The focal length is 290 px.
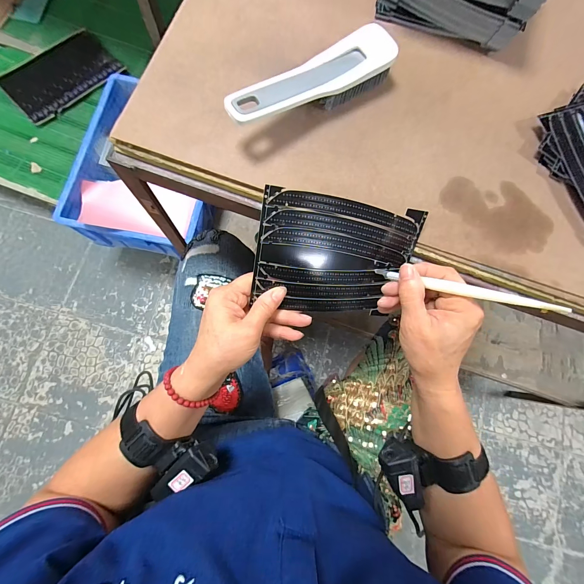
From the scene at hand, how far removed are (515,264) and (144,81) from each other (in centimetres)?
42.3

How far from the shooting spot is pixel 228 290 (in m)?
0.27

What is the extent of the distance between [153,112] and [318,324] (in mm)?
831

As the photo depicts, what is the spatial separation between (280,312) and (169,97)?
0.798 ft

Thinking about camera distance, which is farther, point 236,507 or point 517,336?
point 517,336

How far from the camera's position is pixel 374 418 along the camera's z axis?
46.6 centimetres

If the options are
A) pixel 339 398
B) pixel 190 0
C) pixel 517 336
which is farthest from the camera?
pixel 517 336

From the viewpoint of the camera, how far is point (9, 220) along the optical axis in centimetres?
104.2

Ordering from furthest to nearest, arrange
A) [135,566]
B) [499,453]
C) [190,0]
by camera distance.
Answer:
[499,453] > [190,0] > [135,566]

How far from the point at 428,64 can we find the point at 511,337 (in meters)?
0.77

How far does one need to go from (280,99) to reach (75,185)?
29.78 inches

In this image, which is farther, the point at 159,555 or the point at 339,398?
the point at 339,398

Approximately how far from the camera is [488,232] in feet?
1.01

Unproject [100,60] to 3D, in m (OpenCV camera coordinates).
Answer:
(-0.667, -0.806, 1.022)

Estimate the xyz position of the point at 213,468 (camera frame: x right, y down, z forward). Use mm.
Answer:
(-77, 172, 287)

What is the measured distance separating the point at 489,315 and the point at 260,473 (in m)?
0.81

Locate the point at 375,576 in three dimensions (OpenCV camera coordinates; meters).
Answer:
(0.062, 0.211, 0.217)

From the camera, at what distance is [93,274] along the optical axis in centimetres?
102.4

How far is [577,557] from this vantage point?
36.12 inches

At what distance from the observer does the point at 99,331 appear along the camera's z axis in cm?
98.4

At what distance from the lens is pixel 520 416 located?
1012 millimetres

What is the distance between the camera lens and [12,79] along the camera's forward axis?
3.231 feet

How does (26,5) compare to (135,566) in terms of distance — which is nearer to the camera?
(135,566)
